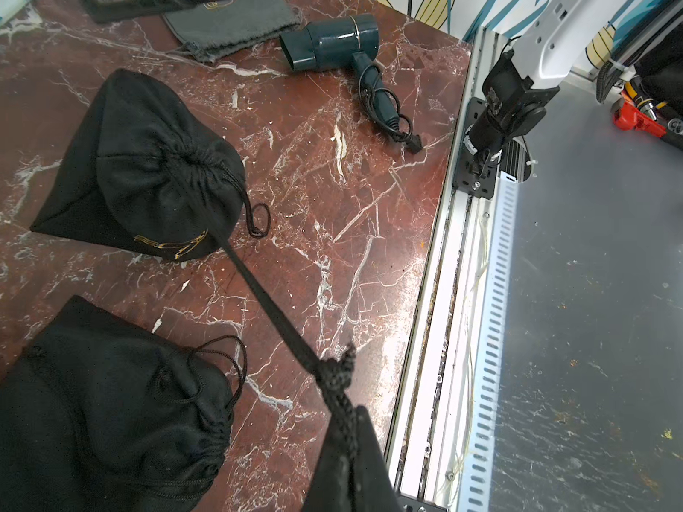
need distance the teal hair dryer at (332, 44) to pixel (308, 213)
Report lengths in inches.

10.5

Estimate depth: the teal hair dryer at (332, 44). Report lengths in inches.

18.3

Is pixel (446, 271) more than 10 inches from where the picture was taken?

yes

Pixel (645, 429) from pixel (446, 271), distance in inches?

13.7

Depth estimate for pixel (569, 19), please. Report lengths in inches.

12.0

Is it more than 41 inches from the camera to pixel (45, 38)?

no

In this image, is pixel (245, 158) over 8 inches away from the camera?

yes

